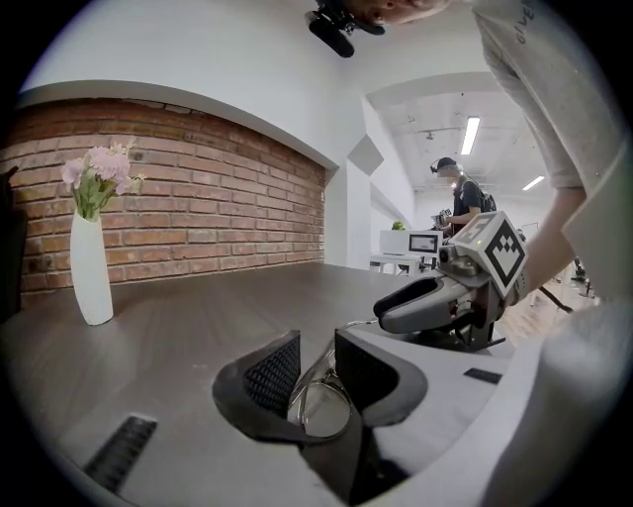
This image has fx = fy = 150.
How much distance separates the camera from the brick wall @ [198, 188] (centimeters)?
The camera is 47.8 centimeters from the brick wall @ [198, 188].
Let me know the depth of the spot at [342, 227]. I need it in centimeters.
I'd estimate 103.4 centimeters.
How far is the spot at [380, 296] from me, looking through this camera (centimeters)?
35.1 centimeters or so.
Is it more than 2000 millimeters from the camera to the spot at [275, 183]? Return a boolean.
false
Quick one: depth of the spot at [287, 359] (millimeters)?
It's about 83 millimeters away.
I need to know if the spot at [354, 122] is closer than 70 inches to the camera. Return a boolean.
true
